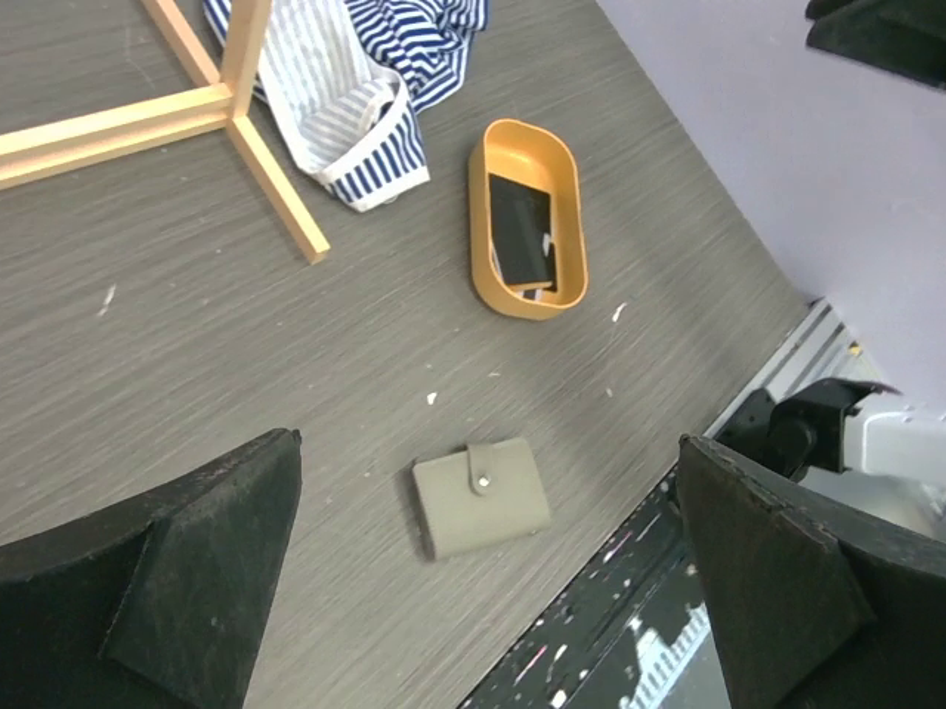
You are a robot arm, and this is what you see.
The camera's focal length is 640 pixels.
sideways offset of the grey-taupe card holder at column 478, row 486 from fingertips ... left 13 mm
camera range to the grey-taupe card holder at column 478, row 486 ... 493 mm
